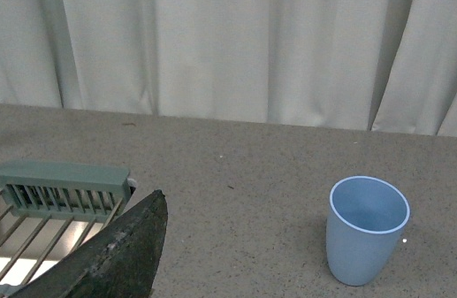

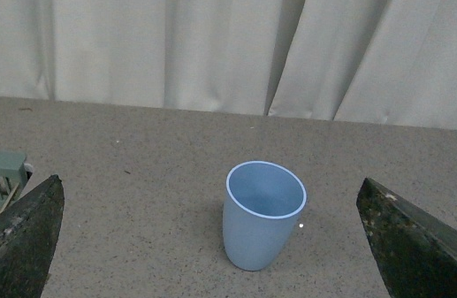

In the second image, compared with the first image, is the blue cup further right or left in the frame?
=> left
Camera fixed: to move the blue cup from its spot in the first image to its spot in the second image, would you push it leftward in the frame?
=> yes
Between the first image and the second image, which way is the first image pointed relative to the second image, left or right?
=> left
